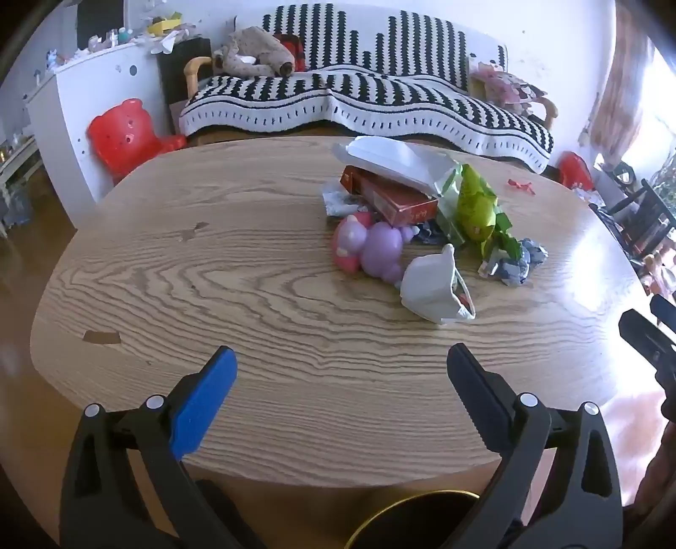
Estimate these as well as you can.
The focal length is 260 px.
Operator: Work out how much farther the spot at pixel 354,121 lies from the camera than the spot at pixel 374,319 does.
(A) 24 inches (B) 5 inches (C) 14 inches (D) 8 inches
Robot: A
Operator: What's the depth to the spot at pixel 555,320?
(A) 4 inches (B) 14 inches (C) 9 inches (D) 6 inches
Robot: C
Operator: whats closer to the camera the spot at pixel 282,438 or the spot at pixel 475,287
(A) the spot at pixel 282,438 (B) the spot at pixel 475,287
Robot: A
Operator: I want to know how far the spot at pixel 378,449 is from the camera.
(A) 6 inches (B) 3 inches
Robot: A
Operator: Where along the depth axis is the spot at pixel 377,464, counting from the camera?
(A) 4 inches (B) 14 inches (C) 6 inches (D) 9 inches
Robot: C
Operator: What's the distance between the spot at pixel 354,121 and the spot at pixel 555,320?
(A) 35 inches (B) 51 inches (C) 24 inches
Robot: A
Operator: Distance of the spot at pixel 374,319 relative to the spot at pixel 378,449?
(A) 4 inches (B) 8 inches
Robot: A
